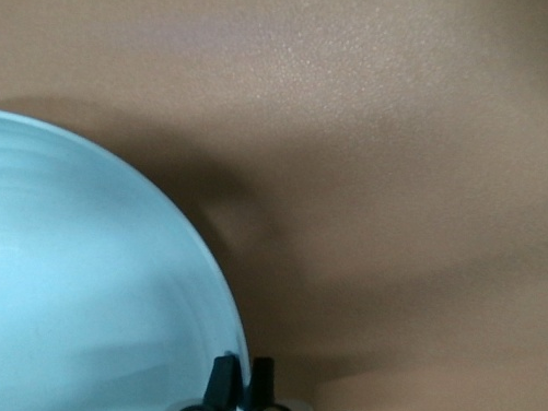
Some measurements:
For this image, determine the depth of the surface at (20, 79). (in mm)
~142 mm
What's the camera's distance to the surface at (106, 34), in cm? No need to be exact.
~14 cm
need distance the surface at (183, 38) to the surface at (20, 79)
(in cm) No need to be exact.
~6 cm
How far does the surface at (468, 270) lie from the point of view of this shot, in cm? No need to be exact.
~15 cm
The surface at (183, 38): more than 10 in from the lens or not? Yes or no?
no
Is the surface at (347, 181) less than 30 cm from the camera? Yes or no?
yes
